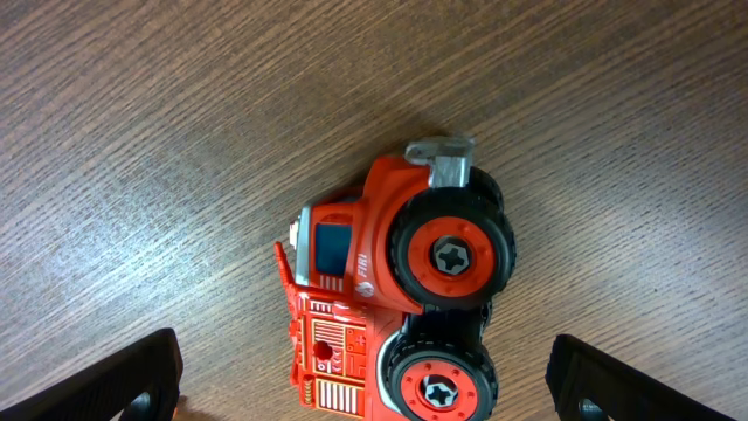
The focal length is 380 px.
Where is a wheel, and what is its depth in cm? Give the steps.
Location: (452, 252)
Edge pixels: (389, 249), (514, 249)
Span in the image = 514 - 389 = 125 px
Physical span: about 3.2 cm
Distance from the camera = focal length * physical span / span in the image = 380 * 3.2 / 125 = 9.7 cm
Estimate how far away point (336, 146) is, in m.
0.155
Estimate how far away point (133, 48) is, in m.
0.150
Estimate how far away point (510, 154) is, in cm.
15.4
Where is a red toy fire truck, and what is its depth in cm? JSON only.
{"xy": [403, 240], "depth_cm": 10.2}
